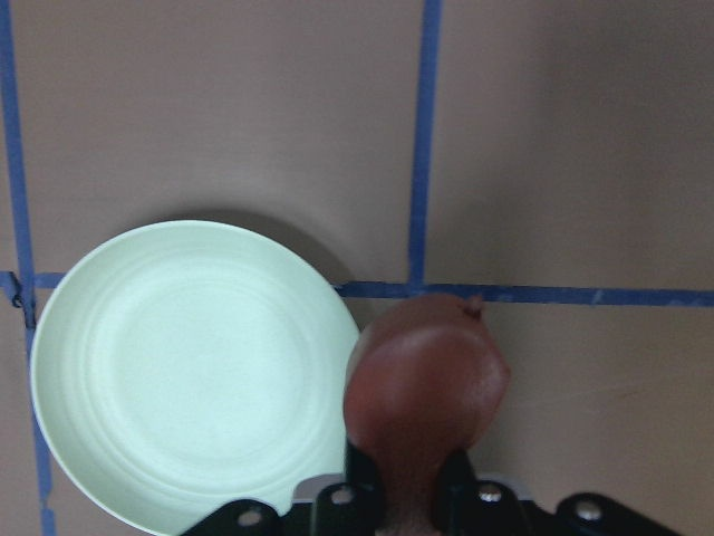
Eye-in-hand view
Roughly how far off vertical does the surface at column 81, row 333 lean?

~59°

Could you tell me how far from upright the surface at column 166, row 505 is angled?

~52°

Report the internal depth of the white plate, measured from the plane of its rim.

~1.9 cm

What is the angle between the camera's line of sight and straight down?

~10°

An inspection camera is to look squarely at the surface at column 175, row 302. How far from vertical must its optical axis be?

~2°

